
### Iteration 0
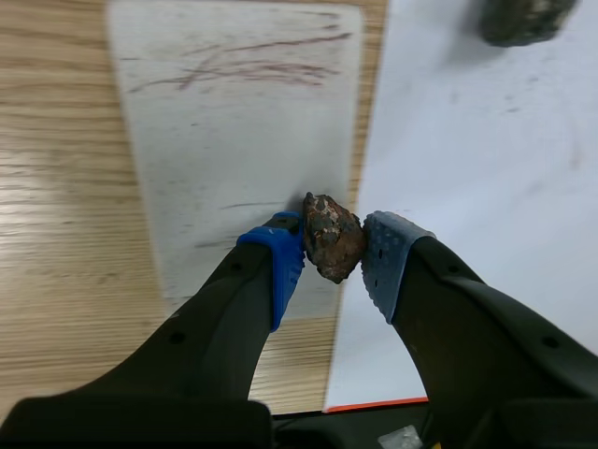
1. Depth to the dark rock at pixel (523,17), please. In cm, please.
8.7 cm
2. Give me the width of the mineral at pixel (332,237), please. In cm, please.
2.5 cm

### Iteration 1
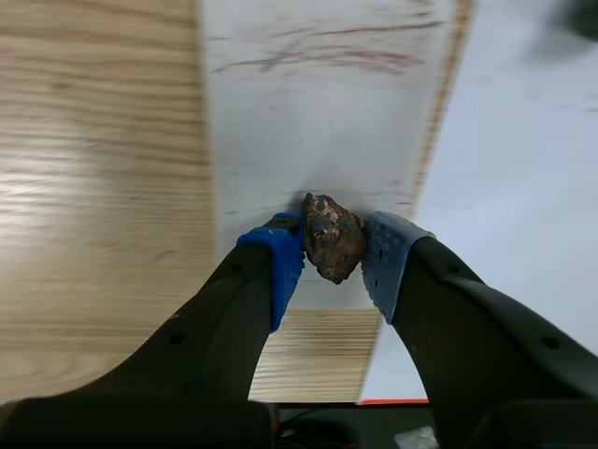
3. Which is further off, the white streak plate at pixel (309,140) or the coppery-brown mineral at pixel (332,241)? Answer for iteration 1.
the coppery-brown mineral
